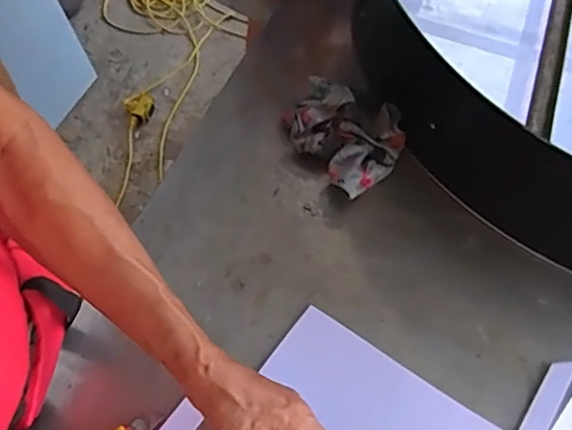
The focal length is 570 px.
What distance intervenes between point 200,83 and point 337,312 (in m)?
1.331

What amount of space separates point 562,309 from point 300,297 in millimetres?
273

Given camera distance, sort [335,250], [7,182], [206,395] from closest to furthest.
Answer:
[7,182]
[206,395]
[335,250]

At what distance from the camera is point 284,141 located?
73.7 centimetres

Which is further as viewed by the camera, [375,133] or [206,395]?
[375,133]

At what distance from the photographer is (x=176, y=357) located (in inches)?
17.42

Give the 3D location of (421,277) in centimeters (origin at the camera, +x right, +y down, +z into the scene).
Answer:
(14.8, 6.8, 62.3)

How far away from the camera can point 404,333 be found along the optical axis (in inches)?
23.36

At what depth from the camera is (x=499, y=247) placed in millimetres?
632

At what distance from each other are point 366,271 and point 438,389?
0.468 ft

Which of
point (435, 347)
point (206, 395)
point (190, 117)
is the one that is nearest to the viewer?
point (206, 395)

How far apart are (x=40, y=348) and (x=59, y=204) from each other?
0.143 m

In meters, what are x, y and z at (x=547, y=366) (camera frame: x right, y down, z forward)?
(0.262, 0.152, 0.573)

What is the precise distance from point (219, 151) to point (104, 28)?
143.5cm

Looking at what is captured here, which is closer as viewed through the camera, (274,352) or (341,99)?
(274,352)

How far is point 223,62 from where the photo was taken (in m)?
1.811

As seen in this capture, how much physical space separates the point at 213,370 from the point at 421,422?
0.232 metres

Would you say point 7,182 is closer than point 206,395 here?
Yes

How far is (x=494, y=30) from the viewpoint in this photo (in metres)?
0.903

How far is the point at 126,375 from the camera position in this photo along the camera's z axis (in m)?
0.616

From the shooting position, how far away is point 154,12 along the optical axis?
200.7 cm

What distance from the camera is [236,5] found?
48.68 inches

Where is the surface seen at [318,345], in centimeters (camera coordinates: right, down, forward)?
(3.4, 13.6, 59.8)
